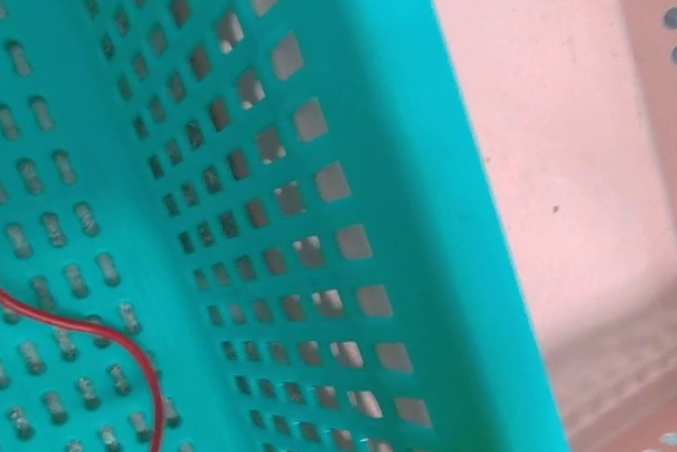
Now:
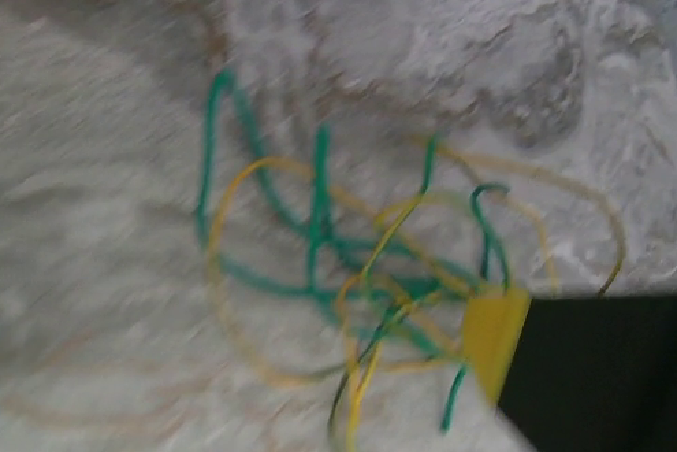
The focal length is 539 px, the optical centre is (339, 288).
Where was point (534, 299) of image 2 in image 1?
moved
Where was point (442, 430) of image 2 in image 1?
out of view
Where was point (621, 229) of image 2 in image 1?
out of view
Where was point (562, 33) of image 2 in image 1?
out of view
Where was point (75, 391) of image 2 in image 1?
out of view
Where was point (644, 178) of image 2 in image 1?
out of view
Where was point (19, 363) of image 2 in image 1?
out of view
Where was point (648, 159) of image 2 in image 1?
out of view
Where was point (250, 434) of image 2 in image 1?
out of view
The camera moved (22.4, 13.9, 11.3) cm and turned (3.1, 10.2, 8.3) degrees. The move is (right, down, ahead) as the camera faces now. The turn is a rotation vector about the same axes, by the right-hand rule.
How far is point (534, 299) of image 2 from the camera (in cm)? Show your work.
In image 1: it moved, so can't triangulate
Depth by eye ≈ 14.3 cm
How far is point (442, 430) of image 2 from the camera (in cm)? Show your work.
In image 1: out of view, so can't triangulate
Depth by eye ≈ 24.4 cm
